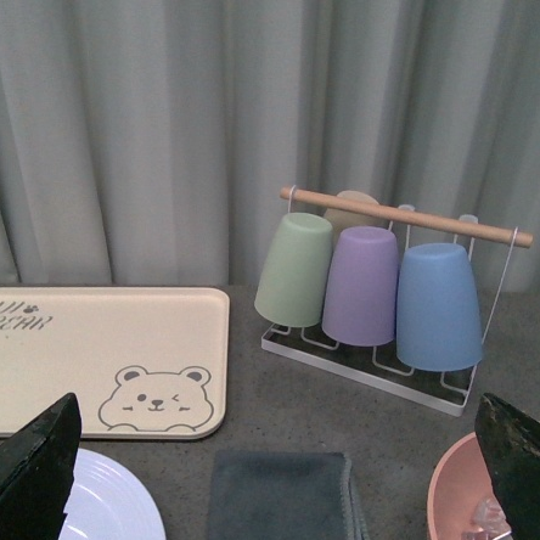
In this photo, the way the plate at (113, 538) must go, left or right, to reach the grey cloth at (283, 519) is right.
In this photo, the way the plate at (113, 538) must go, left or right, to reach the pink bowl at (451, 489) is right.
